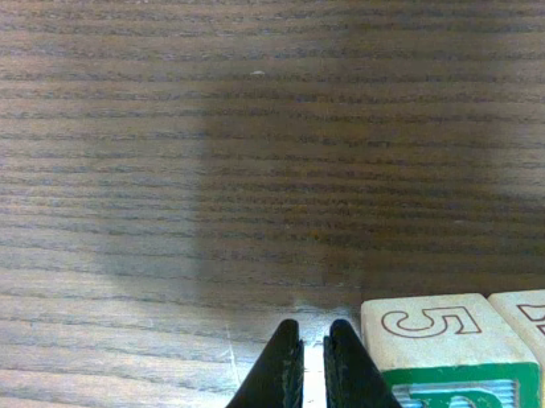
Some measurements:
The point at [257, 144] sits 4 inches from the camera.
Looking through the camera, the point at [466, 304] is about 4 inches away.
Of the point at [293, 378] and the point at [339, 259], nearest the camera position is the point at [293, 378].
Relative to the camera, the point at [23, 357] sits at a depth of 5 inches.
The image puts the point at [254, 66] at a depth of 4 inches.
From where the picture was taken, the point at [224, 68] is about 4 inches away.
